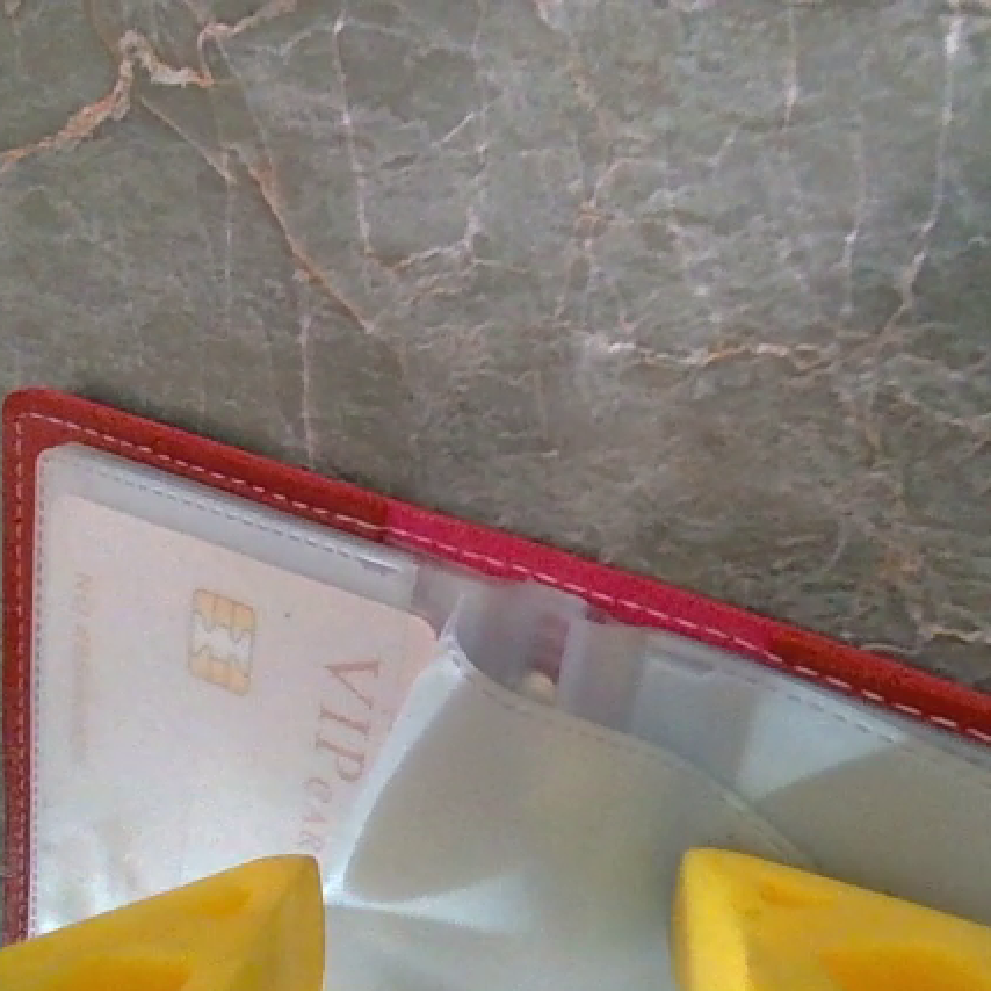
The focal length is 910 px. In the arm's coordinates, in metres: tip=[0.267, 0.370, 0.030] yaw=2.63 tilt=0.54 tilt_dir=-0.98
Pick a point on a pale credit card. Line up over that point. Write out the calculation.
Pale credit card: at (219, 690)
Spot straight below the gripper: (500, 887)
Error right in the image ≈ -0.036 m
Error up in the image ≈ 0.015 m
Image right, in the arm's axes = (cos(yaw), sin(yaw)) = (cos(2.63), sin(2.63)) = (-0.872, 0.490)
Image up, in the arm's axes = (-sin(yaw), cos(yaw)) = (-0.490, -0.872)
Move = error right * image right + error up * image up = -0.036 * (-0.872, 0.490) + 0.015 * (-0.490, -0.872) = (0.024, -0.031) m
New position = tip + move = (0.267, 0.370) + (0.024, -0.031) = (0.291, 0.339) m
Distance to move = sqrt(0.024^2 + (-0.031)^2) = 0.039 m
Lined up before the move (within 0.02 m)? 0.039 >= 0.02, so no
